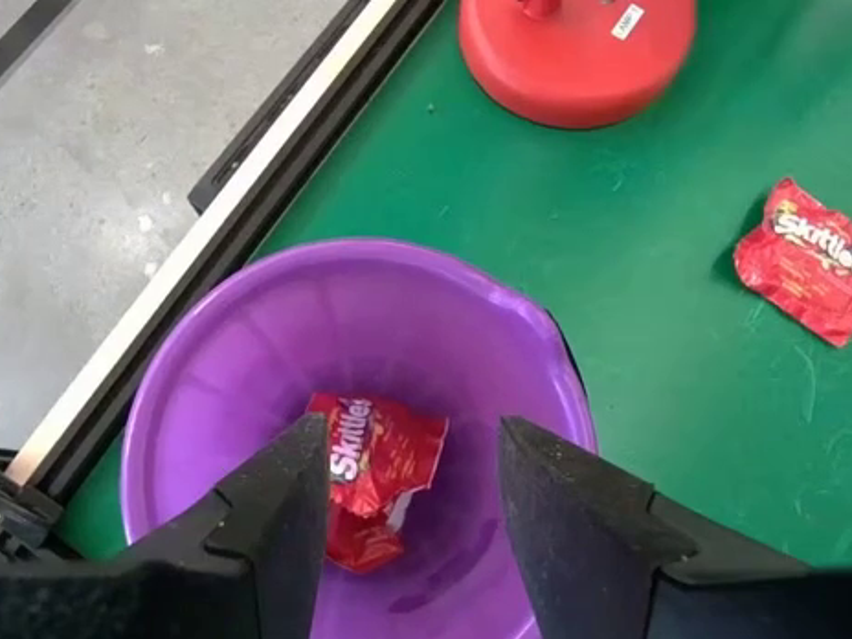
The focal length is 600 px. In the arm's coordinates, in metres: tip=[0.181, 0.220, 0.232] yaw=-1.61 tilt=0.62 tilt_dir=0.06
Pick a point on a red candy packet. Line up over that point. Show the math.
Red candy packet: pixel (386, 441)
Going straight down, the gripper lands at: (411, 476)
Gap right in the image ~ -0.013 m
Gap up in the image ~ 0.018 m
Image right, in the arm's axes = (cos(yaw), sin(yaw)) = (cos(-1.61), sin(-1.61)) = (-0.039, -0.999)
Image up, in the arm's axes = (-sin(yaw), cos(yaw)) = (0.999, -0.039)
Move = gap right * image right + gap up * image up = -0.013 * (-0.039, -0.999) + 0.018 * (0.999, -0.039) = (0.018, 0.012) m
Goal = tip + move = (0.181, 0.220) + (0.018, 0.012) = (0.199, 0.232) m
Length of the move = sqrt(0.018**2 + 0.012**2) = 0.022 m
Lined up to begin with (within 0.02 m)? 0.022 >= 0.02, so no
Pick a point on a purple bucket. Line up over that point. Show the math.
Purple bucket: pixel (358, 314)
Going straight down, the gripper lands at: (411, 476)
Gap right in the image ~ -0.023 m
Gap up in the image ~ 0.068 m
Image right, in the arm's axes = (cos(yaw), sin(yaw)) = (cos(-1.61), sin(-1.61)) = (-0.039, -0.999)
Image up, in the arm's axes = (-sin(yaw), cos(yaw)) = (0.999, -0.039)
Move = gap right * image right + gap up * image up = -0.023 * (-0.039, -0.999) + 0.068 * (0.999, -0.039) = (0.069, 0.020) m
Goal = tip + move = (0.181, 0.220) + (0.069, 0.020) = (0.250, 0.240) m
Length of the move = sqrt(0.069**2 + 0.020**2) = 0.072 m
Lined up to begin with (within 0.02 m)? 0.072 >= 0.02, so no
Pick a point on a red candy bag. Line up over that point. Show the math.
Red candy bag: pixel (816, 265)
Going straight down, the gripper lands at: (411, 476)
Gap right in the image ~ 0.239 m
Gap up in the image ~ 0.121 m
Image right, in the arm's axes = (cos(yaw), sin(yaw)) = (cos(-1.61), sin(-1.61)) = (-0.039, -0.999)
Image up, in the arm's axes = (-sin(yaw), cos(yaw)) = (0.999, -0.039)
Move = gap right * image right + gap up * image up = 0.239 * (-0.039, -0.999) + 0.121 * (0.999, -0.039) = (0.112, -0.243) m
Goal = tip + move = (0.181, 0.220) + (0.112, -0.243) = (0.293, -0.023) m
Length of the move = sqrt(0.112**2 + (-0.243)**2) = 0.268 m
Lined up to begin with (within 0.02 m)? 0.268 >= 0.02, so no
